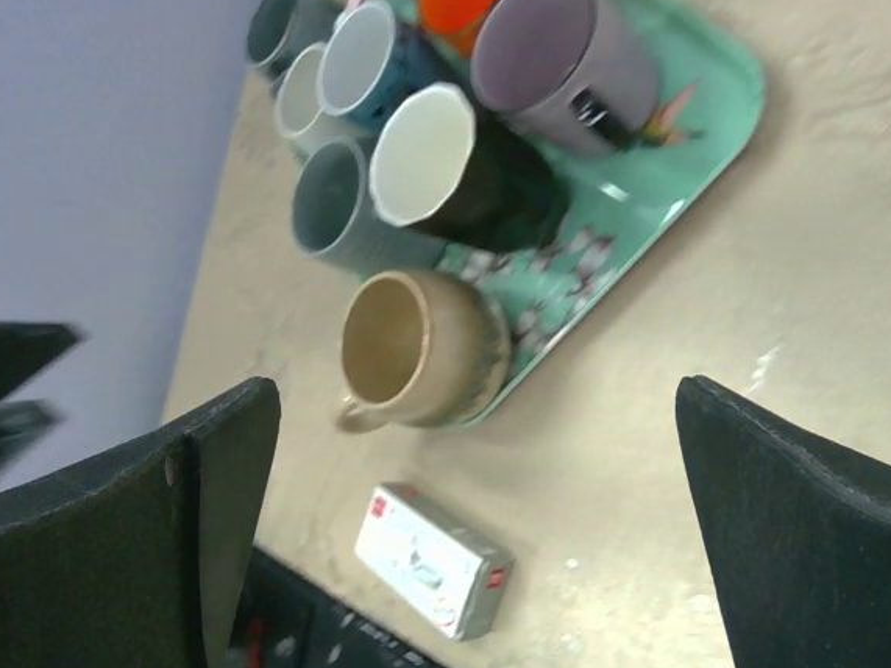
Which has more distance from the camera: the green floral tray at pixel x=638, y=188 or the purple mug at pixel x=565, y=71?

The green floral tray

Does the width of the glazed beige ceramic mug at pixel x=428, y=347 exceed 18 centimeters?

No

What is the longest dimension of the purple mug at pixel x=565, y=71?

~11.7 centimeters

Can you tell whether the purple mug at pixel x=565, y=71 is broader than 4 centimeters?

Yes

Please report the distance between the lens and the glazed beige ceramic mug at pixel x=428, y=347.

~38.9 centimeters

